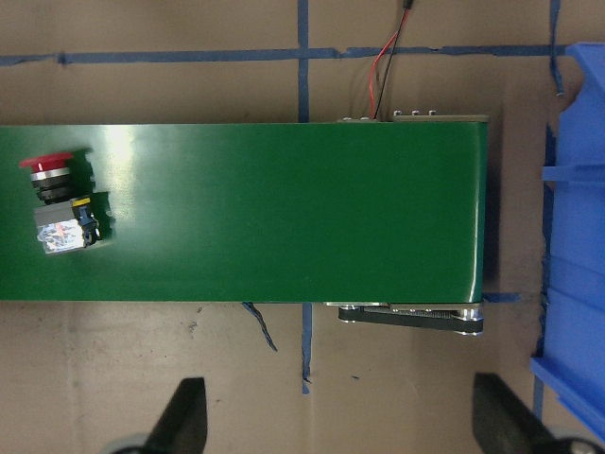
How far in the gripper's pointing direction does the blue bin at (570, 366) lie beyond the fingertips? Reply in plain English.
Ignoring sideways offset, the blue bin is ahead of the fingertips along the approach axis by 22.2 cm.
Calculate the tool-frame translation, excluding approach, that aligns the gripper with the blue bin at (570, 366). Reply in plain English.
The alignment correction needed for the blue bin at (570, 366) in the end effector's frame is 22.4 cm right and 9.2 cm down.
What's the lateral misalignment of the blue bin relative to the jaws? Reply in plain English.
The left/right displacement of the blue bin relative to the tool tip is 22.4 cm right.
